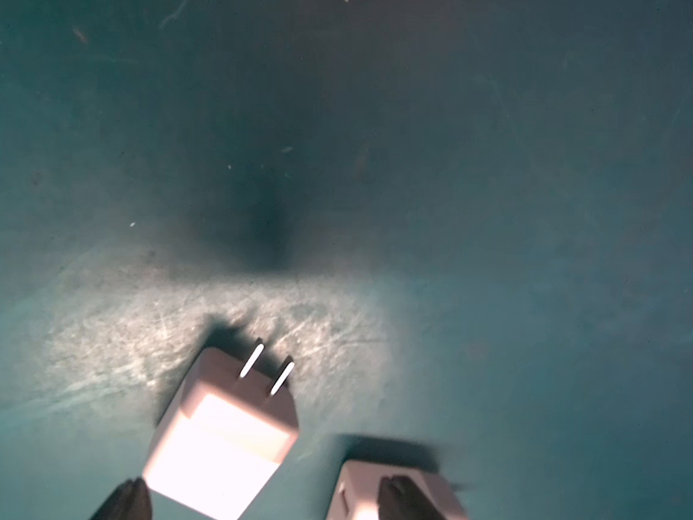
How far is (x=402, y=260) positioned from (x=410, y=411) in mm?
61

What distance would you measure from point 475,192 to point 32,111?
15.5 cm

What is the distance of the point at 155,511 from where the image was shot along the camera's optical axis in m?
0.156

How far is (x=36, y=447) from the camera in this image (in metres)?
0.136

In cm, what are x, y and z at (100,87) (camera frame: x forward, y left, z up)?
(12.1, 8.0, 5.3)

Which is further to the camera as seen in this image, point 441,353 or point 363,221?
point 441,353

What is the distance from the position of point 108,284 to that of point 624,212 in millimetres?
194

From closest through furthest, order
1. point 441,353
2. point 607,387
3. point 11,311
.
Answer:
1. point 11,311
2. point 441,353
3. point 607,387

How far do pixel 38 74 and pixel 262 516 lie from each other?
7.16 inches

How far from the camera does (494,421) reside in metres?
0.189

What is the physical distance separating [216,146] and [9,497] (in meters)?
0.159

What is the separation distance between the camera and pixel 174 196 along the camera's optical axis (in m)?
0.134

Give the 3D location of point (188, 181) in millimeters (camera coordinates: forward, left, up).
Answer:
(135, 55, 26)

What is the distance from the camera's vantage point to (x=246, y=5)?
0.130 metres

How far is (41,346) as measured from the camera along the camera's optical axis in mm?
130

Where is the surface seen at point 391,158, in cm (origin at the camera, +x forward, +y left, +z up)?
(15.3, -1.3, 3.3)

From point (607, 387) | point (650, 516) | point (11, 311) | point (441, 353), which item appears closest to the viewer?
point (11, 311)

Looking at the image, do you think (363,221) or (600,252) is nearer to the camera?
(363,221)

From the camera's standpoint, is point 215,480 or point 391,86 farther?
point 391,86

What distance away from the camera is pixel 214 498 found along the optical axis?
129 mm

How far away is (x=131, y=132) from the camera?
0.415ft

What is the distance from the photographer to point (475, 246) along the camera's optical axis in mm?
169

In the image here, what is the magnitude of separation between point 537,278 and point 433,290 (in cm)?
4.1
